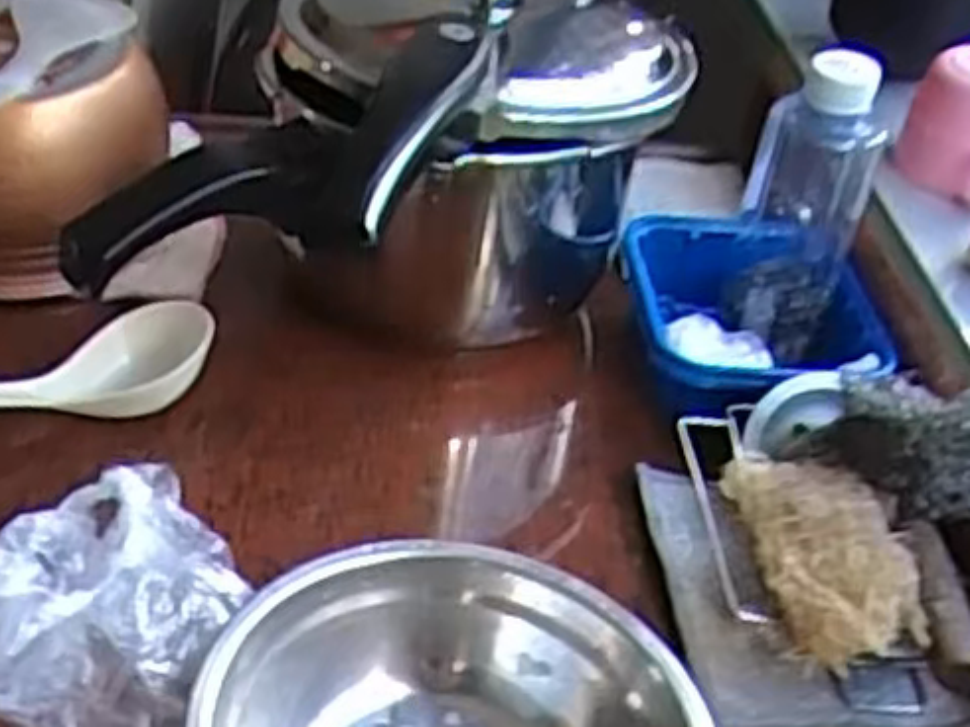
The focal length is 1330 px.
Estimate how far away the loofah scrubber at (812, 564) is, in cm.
55.7
